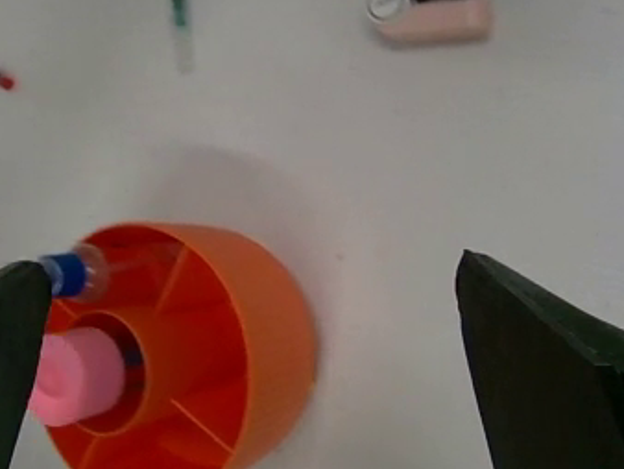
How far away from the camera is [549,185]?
384 mm

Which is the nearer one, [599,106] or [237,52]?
[599,106]

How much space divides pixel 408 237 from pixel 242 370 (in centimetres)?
12.2

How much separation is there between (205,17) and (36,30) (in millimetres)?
159

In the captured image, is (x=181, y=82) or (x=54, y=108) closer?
(x=181, y=82)

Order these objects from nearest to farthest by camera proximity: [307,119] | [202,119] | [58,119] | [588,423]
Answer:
[588,423] < [307,119] < [202,119] < [58,119]

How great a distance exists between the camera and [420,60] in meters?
0.413

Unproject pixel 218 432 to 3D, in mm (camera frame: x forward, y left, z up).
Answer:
(364, 46, -97)

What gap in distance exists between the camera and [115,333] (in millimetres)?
363

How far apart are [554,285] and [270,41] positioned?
223mm

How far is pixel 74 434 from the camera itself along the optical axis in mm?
409

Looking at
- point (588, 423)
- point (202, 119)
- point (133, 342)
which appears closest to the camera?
point (588, 423)

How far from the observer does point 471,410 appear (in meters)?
0.404

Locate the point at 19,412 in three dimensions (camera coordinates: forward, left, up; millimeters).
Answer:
(133, 53, -32)

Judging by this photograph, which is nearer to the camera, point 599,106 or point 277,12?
point 599,106

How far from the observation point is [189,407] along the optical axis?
37.3 cm

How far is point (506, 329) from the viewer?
12.0 cm

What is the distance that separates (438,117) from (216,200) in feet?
0.504

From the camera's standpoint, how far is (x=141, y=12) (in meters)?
0.500

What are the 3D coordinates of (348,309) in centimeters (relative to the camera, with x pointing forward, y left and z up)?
(43.4, -2.1, -4.3)

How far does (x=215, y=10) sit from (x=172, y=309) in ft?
0.680

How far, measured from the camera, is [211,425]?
36.6cm

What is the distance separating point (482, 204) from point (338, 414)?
0.149 m
